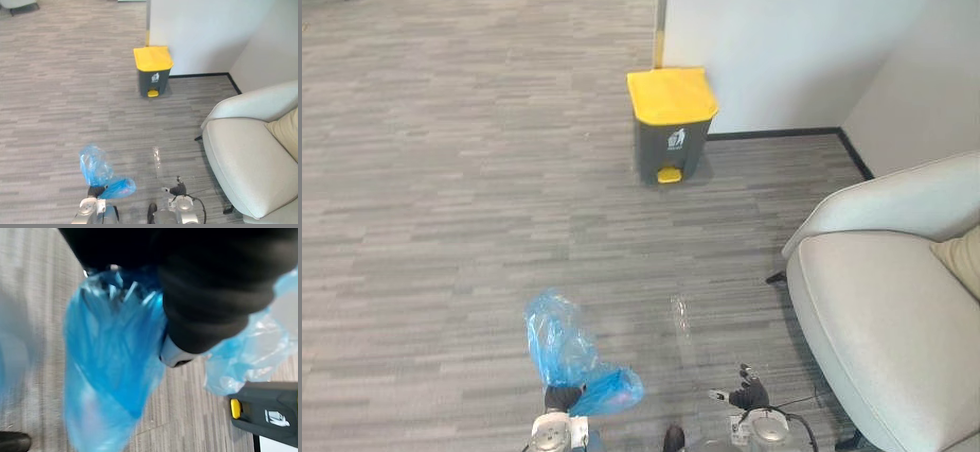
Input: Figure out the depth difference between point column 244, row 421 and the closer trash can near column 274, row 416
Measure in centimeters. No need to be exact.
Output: ~15cm.
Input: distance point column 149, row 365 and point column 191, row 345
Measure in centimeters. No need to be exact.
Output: ~5cm.
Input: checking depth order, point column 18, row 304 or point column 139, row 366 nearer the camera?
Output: Point column 139, row 366.
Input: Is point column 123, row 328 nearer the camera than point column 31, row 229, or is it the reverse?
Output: Point column 123, row 328.
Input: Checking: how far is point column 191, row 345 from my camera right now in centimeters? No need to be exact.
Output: ~8cm.
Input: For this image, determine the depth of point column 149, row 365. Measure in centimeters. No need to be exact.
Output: ~12cm.
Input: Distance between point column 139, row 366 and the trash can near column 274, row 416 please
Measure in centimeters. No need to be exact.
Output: ~101cm.
